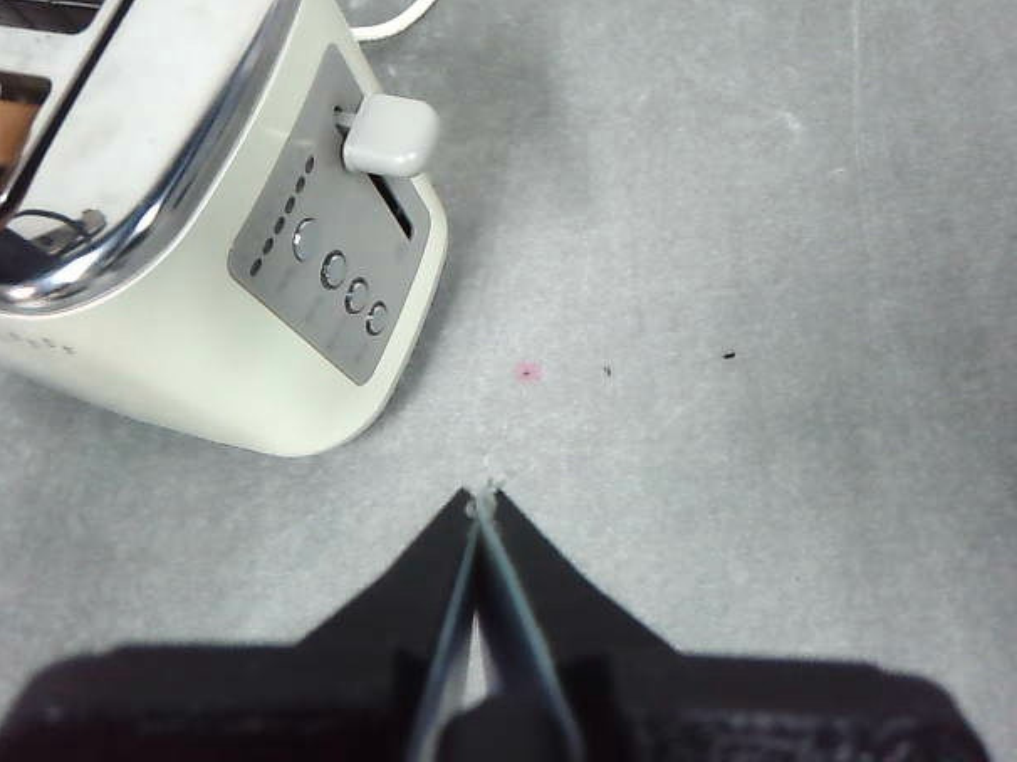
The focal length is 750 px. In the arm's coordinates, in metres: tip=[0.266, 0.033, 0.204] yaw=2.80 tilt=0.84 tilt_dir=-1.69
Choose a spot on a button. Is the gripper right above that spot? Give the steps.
Button: at (391, 133)
Where the gripper would land: (602, 625)
Offset right in the image ≈ -0.047 m
Offset up in the image ≈ 0.135 m
Image right, in the arm's axes = (cos(yaw), sin(yaw)) = (cos(2.80), sin(2.80)) = (-0.942, 0.335)
Image up, in the arm's axes = (-sin(yaw), cos(yaw)) = (-0.335, -0.942)
Move = offset right · image right + offset up · image up = -0.047 · (-0.942, 0.335) + 0.135 · (-0.335, -0.942) = (-0.001, -0.143) m
Target = tip + move = (0.266, 0.033) + (-0.001, -0.143) = (0.265, -0.110) m
Length of the move = √((-0.001)² + (-0.143)²) = 0.143 m
Lined up (within 0.02 m)? 0.143 ≥ 0.02, so no
